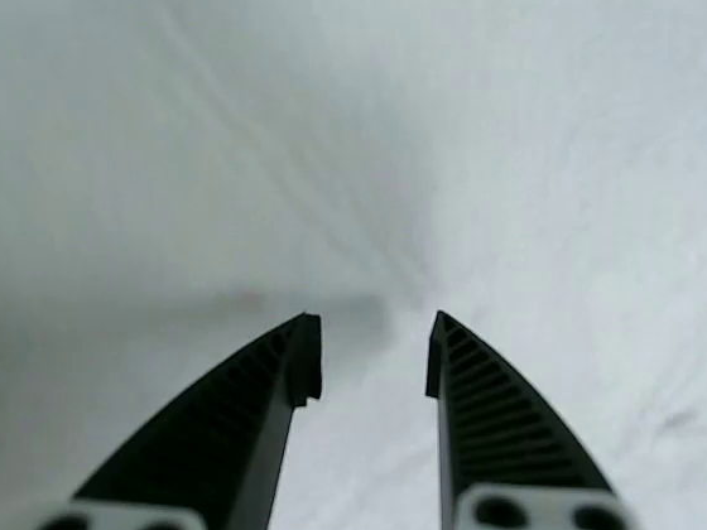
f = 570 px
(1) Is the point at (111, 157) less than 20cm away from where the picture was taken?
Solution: Yes
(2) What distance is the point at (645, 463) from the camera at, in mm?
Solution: Around 149mm
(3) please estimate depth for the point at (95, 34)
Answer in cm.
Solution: Around 13.6cm
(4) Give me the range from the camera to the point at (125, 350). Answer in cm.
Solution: Around 13.6cm
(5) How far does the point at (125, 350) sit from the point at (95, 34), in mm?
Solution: Around 76mm
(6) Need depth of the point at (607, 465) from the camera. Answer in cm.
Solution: Around 14.8cm
